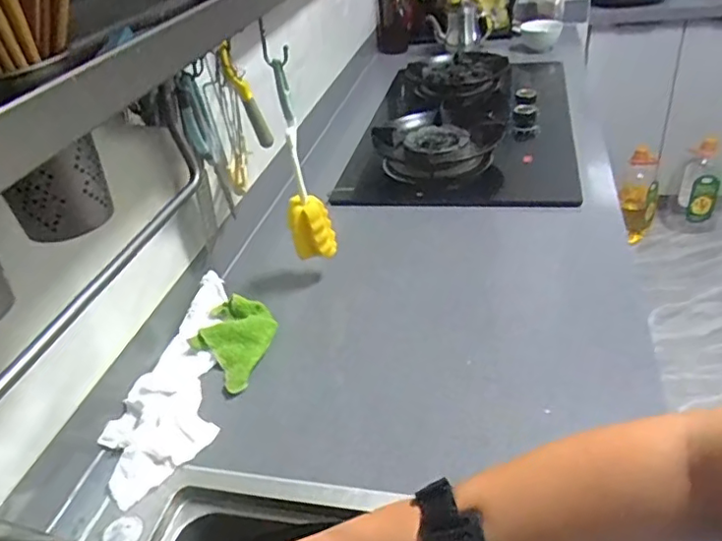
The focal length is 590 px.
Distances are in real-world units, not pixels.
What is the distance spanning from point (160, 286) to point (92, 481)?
243mm

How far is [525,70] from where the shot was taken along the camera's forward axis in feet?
4.820

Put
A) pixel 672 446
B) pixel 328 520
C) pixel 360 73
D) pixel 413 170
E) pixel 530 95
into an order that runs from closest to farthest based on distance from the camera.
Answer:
1. pixel 672 446
2. pixel 328 520
3. pixel 413 170
4. pixel 530 95
5. pixel 360 73

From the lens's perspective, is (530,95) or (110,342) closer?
(110,342)

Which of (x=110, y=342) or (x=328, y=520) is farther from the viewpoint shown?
(x=110, y=342)

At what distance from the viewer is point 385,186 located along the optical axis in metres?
1.058

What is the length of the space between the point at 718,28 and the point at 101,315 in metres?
2.193

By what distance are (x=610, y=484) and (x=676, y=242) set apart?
7.293 feet

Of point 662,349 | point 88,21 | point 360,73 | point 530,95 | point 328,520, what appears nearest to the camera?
point 328,520

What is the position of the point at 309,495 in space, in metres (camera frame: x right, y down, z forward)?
(-0.050, 0.217, 0.571)

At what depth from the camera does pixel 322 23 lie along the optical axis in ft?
4.210

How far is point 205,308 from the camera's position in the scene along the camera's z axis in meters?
0.787

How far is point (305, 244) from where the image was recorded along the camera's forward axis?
2.644ft

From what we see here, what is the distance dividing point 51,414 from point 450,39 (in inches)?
47.71

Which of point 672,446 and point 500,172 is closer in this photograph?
point 672,446

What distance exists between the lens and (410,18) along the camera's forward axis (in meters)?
1.461

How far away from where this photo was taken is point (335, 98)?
134.9cm

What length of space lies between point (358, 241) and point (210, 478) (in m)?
0.401

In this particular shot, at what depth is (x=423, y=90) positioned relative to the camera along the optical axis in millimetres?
1313

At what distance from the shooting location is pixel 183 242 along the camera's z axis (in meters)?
0.776

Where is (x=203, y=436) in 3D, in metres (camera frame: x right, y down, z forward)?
(-0.168, 0.177, 0.632)

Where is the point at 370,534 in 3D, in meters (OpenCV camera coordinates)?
(0.006, 0.155, 0.349)

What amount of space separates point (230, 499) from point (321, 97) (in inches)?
37.44
